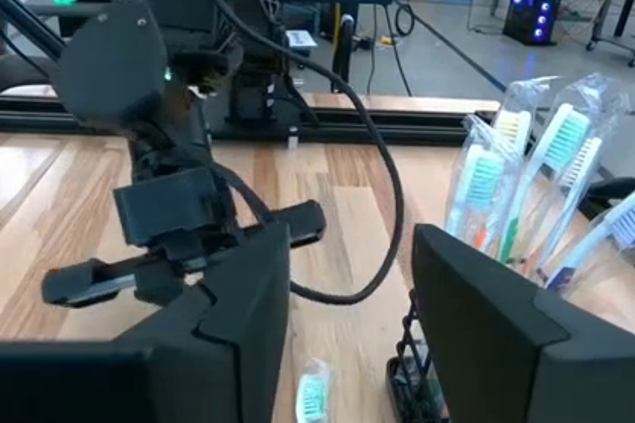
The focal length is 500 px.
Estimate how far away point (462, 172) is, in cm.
21.3
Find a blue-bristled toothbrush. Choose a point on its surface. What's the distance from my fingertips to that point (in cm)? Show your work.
Where the fingertips would meet: pixel (352, 242), depth ≈ 10.9 cm
Blue-bristled toothbrush: pixel (481, 172), depth ≈ 20.8 cm
Ahead = object depth - fingertip depth = 20.8 - 10.9 = 9.9 cm
Right of the fingertips ≈ 6.4 cm
Down from the fingertips ≈ -1.2 cm
Total distance = √(ahead² + right² + down²) = √(9.9² + 6.4² + (-1.2)²) = 11.8 cm
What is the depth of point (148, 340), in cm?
5.7
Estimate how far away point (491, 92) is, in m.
3.34
